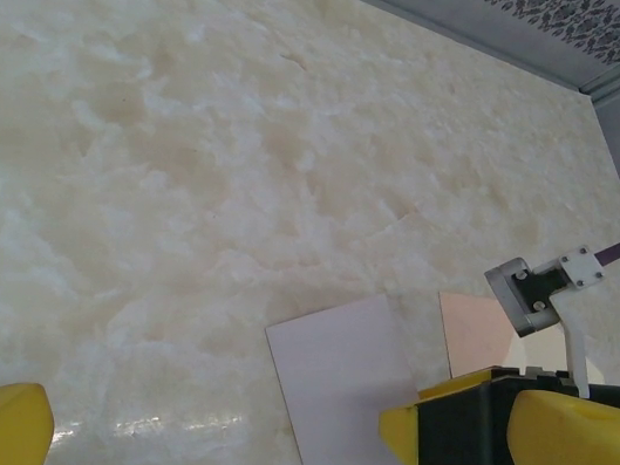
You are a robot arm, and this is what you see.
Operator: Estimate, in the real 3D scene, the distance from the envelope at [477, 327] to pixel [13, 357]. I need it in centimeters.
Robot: Straight line: 38.0 centimeters.
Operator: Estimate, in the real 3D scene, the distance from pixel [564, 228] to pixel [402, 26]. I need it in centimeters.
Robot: Straight line: 32.1 centimeters.
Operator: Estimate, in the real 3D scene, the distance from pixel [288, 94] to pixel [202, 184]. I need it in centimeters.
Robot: Straight line: 13.2 centimeters.
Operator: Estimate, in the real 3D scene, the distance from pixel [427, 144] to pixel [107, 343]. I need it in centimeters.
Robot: Straight line: 37.4 centimeters.
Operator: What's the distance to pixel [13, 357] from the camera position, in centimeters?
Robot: About 22.9 centimeters.
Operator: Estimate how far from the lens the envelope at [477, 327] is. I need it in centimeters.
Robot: 44.3 centimeters or so.
